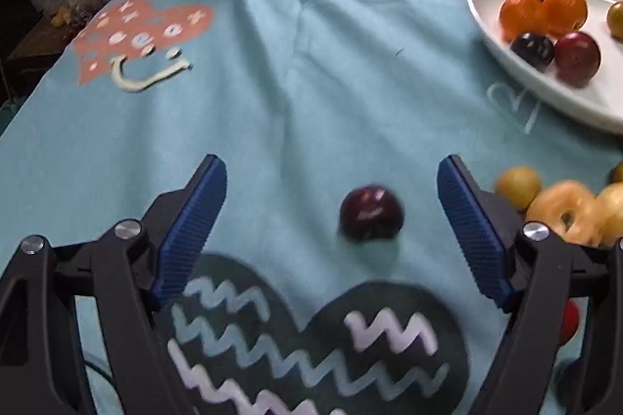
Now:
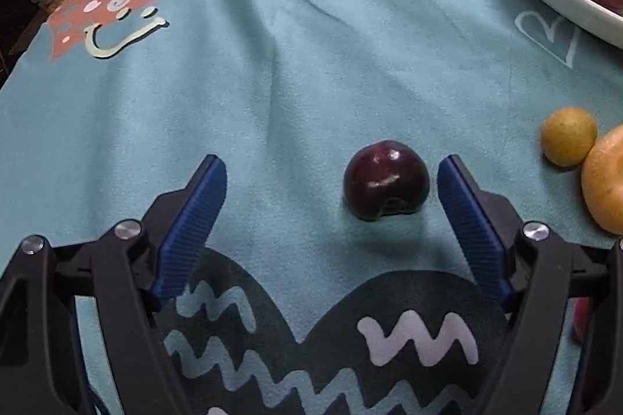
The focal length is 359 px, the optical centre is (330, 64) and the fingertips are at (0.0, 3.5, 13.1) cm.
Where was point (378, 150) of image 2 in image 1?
[367, 190]
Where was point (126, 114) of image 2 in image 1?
[155, 146]
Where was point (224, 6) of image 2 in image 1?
[242, 58]
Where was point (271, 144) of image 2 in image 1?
[283, 181]
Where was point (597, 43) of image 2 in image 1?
[554, 114]
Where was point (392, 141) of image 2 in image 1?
[378, 184]
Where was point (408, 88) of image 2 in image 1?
[392, 144]
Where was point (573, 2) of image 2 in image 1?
[534, 80]
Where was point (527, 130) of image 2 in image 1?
[484, 183]
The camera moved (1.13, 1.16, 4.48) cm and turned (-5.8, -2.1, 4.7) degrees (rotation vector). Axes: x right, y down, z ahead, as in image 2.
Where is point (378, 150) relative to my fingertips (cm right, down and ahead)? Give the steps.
In image 1: (367, 190)
Lens distortion: too large to triangulate
Depth ≈ 13.1 cm
Right of the camera = (x − centre x) × depth / focal length = (378 − 330) × 13.1 / 359 = 1.8 cm
Down from the camera = (y − centre y) × depth / focal length = (150 − 64) × 13.1 / 359 = 3.1 cm
Offset = (right, down, depth) − fingertips = (1.8, 3.1, 13.1) − (0.0, 3.5, 13.1) = (1.8, -0.4, 0.0) cm
Is that point where the fingertips would close? yes
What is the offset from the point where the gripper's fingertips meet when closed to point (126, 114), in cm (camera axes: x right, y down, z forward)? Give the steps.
In image 1: (155, 146)
Lens distortion: too large to triangulate
Depth ≈ 17.3 cm
Right of the camera ≈ -11.2 cm
Down from the camera ≈ 2.8 cm
Offset = (right, down, depth) − fingertips = (-11.2, 2.8, 17.3) − (0.0, 3.5, 13.1) = (-11.2, -0.7, 4.2) cm
Is that point where the fingertips would close? no
